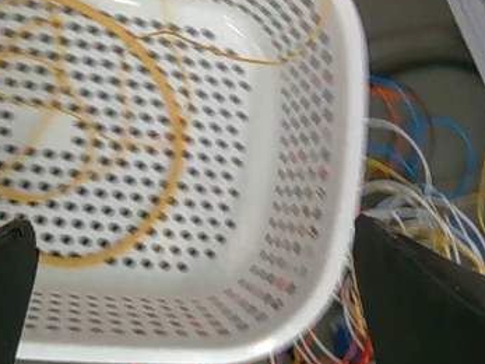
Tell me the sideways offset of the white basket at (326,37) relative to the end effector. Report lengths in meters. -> 0.08 meters right
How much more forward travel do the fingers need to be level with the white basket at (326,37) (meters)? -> 0.18 meters
